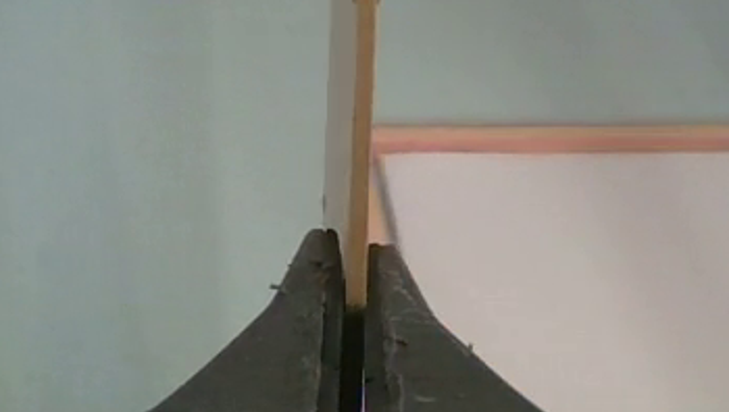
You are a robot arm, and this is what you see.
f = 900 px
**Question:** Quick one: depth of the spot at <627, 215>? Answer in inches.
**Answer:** Roughly 28.0 inches from the viewpoint.

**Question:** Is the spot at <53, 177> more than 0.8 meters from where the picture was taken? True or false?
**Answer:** false

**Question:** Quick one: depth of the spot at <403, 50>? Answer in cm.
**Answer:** Estimated at 76.7 centimeters.

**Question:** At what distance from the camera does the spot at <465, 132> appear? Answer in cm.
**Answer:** Estimated at 71.3 centimeters.

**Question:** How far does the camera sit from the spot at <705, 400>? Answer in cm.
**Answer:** It's roughly 62.9 centimeters from the lens.

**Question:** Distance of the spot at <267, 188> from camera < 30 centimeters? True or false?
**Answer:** false

